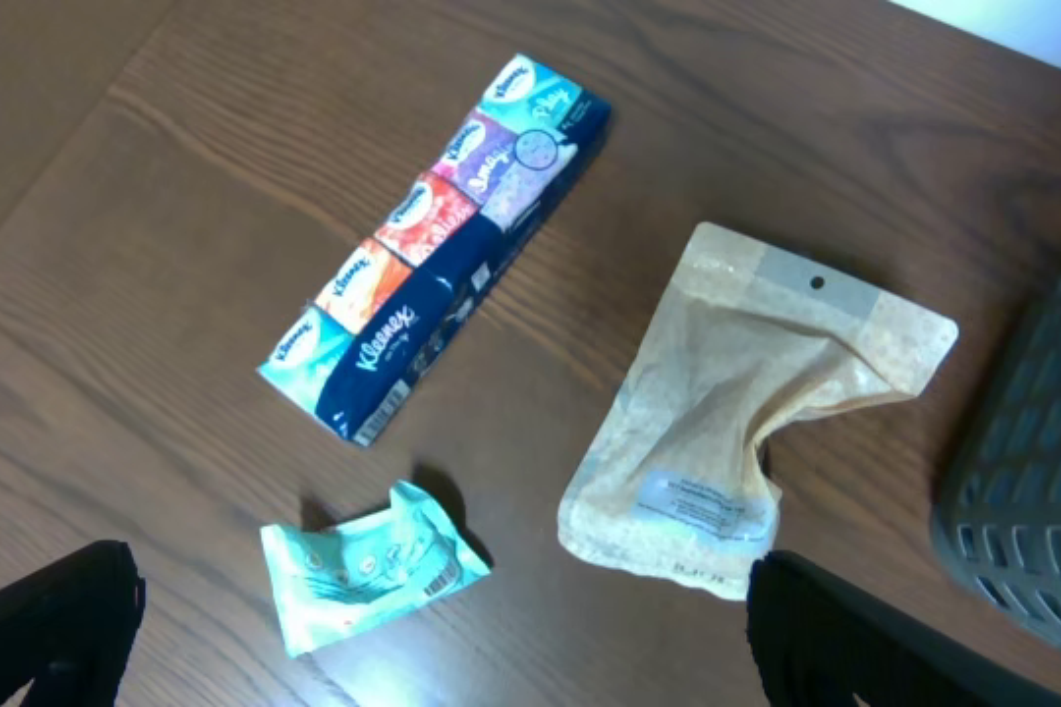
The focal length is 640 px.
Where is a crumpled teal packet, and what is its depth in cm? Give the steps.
Pixel: (374, 566)
Edge pixels: (271, 595), (457, 526)
Apparent size = sqrt((457 - 271)^2 + (595 - 526)^2) = 198 px
Actual size: about 11.5 cm
Distance from the camera = focal length * actual size / apparent size = 640 * 11.5 / 198 = 37.2 cm
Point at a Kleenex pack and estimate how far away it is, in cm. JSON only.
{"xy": [439, 236], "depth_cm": 38.4}
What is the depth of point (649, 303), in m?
0.424
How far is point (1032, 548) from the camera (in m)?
0.278
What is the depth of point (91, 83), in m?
0.498
